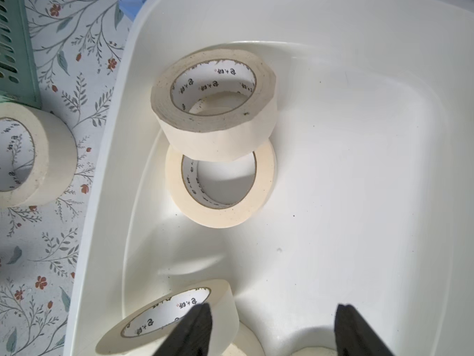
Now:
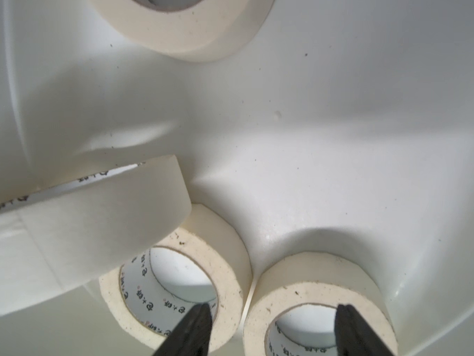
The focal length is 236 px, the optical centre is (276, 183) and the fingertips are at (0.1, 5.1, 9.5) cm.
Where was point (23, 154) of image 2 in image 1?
[121, 291]
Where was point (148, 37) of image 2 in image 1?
[207, 221]
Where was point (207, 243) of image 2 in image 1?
[238, 346]
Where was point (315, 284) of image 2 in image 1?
out of view
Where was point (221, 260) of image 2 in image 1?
out of view
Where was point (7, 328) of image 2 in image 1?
out of view
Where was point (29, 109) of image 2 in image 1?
[130, 263]
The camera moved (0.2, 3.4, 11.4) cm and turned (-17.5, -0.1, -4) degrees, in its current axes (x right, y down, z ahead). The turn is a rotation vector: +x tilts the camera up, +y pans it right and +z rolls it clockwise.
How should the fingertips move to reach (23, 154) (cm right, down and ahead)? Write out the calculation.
Same point in image 1: (121, 291)
Lens distortion: small
Corrected for the turn = (121, 291) rotated by (17.5, 0.1, 4) degrees = (129, 202)
Shift in x = 129 − 23 = 106 px
Pixels from centre = 129 − 276 = -147 px
Depth = (focal length × move right − pixels from centre × move ahead) / shift = (236 × 0.2 − (-147) × 11.4) / 106 = (47.2 − (-1675.8)) / 106 = 1723 / 106 = 16.3 cm
Right of the camera = (x − centre x) × depth / focal length = (23 − 276) × 16.3 / 236 = -17.5 cm
Down from the camera = (y − centre y) × depth / focal length = (154 − 183) × 16.3 / 236 = -2.0 cm
From the fingertips = (right, down, depth) − fingertips = (-17.5, -2.0, 16.3) − (0.1, 5.1, 9.5) = (-17.6, -7.1, 6.8) cm
Between the fingers? no
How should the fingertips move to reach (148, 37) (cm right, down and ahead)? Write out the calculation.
Same point in image 1: (207, 221)
Lens distortion: small, but non-square pixels can throw off triangulation
Depth ≈ 13.9 cm
Right of the camera ≈ -7.5 cm
Down from the camera ≈ -8.0 cm
From the fingertips = (right, down, depth) − fingertips = (-7.5, -8.0, 13.9) − (0.1, 5.1, 9.5) = (-7.6, -13.1, 4.4) cm
Between the fingers? no
